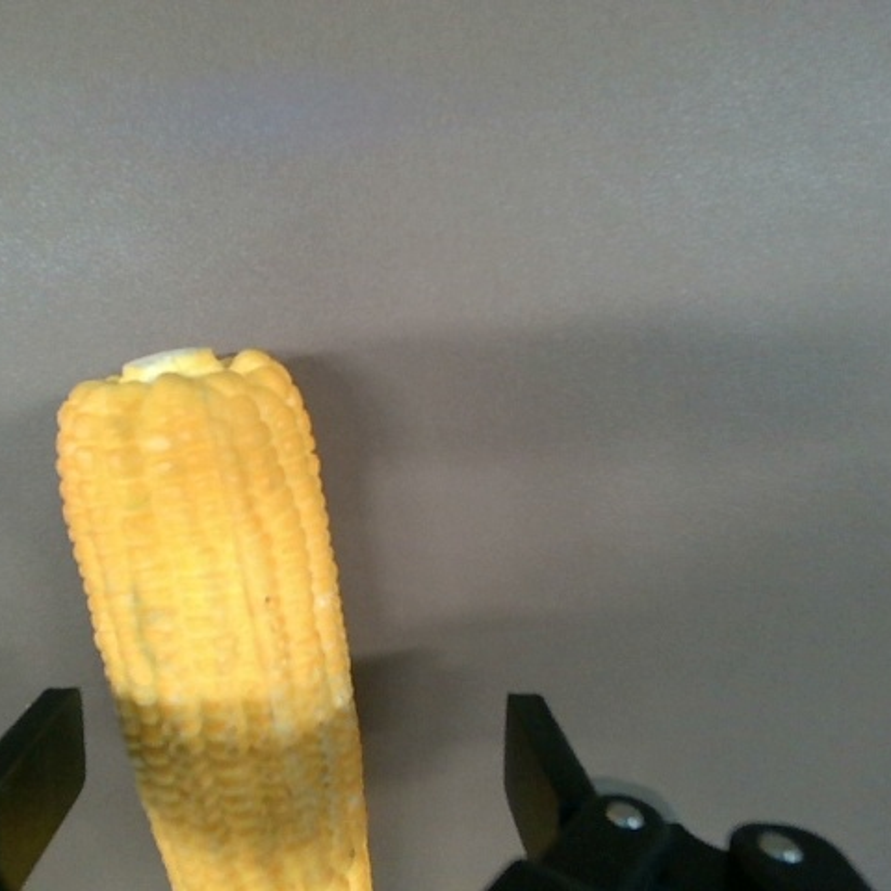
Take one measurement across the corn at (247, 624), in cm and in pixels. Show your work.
Physical size: about 5.0 cm
Endpoints: (97, 649), (342, 609)
Size in pixels = sqrt((342 - 97)^2 + (649 - 609)^2) = 248 px
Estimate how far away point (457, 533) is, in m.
0.175
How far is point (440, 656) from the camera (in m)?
0.181
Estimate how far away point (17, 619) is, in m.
0.179
